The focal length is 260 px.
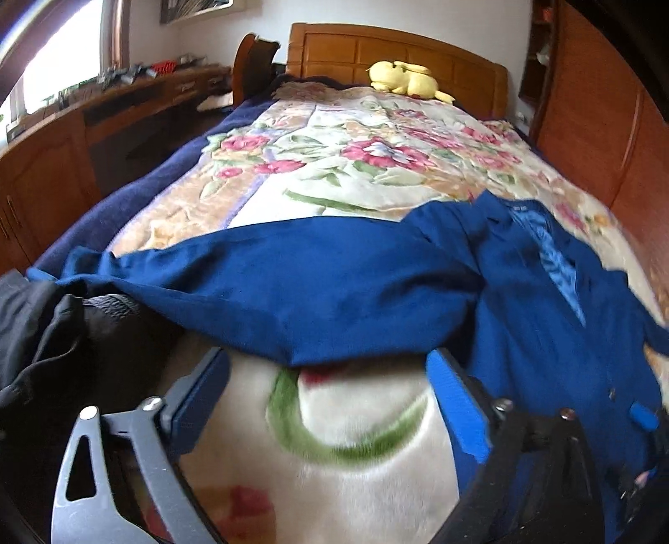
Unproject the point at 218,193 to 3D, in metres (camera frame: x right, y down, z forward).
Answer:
(-0.152, -0.120, 0.319)

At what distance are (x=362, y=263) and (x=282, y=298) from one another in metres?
0.065

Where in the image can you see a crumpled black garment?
(50, 335)

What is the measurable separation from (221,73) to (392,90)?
1048 mm

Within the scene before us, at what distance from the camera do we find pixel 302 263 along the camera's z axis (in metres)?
0.204

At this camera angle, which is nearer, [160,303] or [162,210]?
[160,303]

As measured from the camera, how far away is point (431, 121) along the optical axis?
87.1 cm

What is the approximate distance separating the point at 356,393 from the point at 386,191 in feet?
0.934

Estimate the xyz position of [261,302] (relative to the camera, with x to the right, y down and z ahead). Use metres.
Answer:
(-0.048, 0.015, 0.181)

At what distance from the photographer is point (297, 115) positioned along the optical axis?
2.285ft

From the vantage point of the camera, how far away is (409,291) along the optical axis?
6.95 inches

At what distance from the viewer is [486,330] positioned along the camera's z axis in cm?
16.7

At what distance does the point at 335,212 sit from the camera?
0.290 metres

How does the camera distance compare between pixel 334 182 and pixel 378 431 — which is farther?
pixel 334 182

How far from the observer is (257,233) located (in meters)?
0.234

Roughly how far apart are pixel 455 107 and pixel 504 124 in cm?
38.3

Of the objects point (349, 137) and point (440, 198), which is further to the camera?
point (349, 137)

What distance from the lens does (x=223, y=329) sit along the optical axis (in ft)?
0.517
